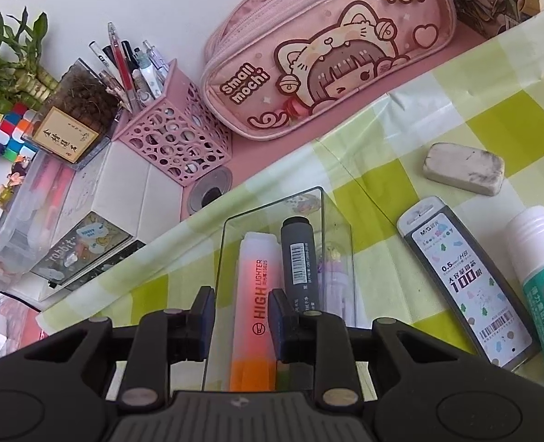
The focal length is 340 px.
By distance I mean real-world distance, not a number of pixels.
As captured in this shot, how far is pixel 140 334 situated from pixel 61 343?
0.84 inches

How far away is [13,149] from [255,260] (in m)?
0.309

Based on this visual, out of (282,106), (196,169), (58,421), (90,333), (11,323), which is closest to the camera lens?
(58,421)

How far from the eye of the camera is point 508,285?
0.139 metres

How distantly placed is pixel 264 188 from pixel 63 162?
22.9cm

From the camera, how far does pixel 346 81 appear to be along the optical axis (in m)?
0.255

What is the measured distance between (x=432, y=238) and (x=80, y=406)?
0.588 feet

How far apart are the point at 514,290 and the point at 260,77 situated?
224 millimetres

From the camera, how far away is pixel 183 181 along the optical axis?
35.8 cm

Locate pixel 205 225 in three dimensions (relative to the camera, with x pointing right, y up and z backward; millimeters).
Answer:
(-52, -3, -267)

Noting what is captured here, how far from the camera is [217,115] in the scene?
0.901 ft

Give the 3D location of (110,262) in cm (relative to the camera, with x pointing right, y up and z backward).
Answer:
(-15.4, -4.0, -30.0)

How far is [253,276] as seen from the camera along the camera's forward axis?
0.641 feet

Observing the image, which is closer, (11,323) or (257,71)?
(257,71)

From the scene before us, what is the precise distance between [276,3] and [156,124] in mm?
155

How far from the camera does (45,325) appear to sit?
1.044 ft

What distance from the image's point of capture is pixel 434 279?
16.5 centimetres

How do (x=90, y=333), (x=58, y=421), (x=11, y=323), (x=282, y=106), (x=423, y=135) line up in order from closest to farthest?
(x=58, y=421), (x=90, y=333), (x=423, y=135), (x=282, y=106), (x=11, y=323)

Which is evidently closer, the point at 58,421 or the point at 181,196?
the point at 58,421

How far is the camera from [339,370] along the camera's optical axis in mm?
69

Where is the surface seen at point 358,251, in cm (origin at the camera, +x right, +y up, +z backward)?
(5.4, -1.9, -20.8)

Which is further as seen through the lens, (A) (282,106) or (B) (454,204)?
(A) (282,106)

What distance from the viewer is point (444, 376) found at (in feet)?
0.201
